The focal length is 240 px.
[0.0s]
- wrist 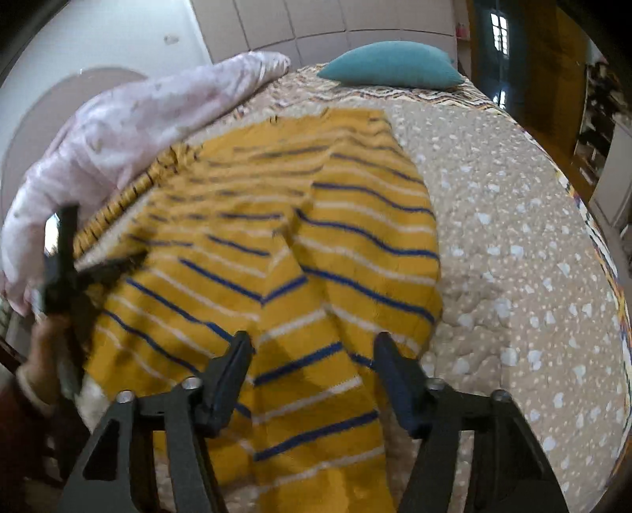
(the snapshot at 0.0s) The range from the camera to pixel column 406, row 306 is 15.2 cm.
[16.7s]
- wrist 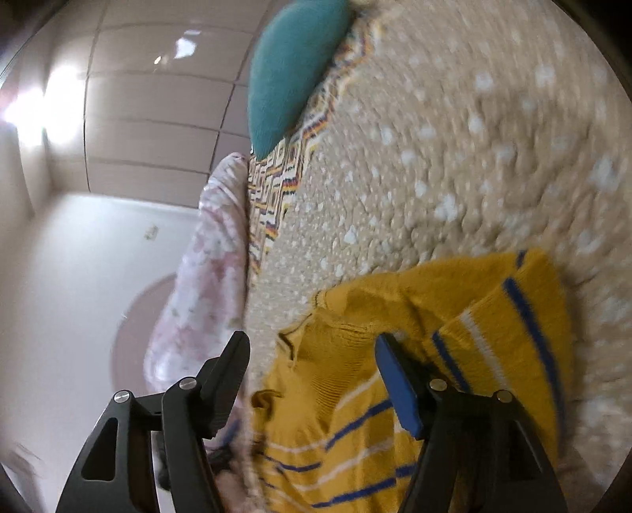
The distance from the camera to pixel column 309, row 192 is 34.6 cm.
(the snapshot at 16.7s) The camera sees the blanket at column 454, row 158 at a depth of 12.6 cm.
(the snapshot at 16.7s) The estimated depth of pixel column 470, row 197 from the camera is 11.7 cm.
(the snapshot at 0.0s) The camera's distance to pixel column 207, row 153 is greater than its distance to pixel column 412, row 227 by 20.2 cm.
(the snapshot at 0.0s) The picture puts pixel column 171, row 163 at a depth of 40.4 cm.
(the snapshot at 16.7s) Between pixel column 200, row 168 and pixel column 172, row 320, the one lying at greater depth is pixel column 200, row 168.
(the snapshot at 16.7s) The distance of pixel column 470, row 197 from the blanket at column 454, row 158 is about 3.2 cm.
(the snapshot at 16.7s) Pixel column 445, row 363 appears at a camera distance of 9.4 cm.
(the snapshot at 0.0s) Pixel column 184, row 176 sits 35.9 cm from the camera.
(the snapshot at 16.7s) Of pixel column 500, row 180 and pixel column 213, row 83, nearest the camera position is pixel column 500, row 180.
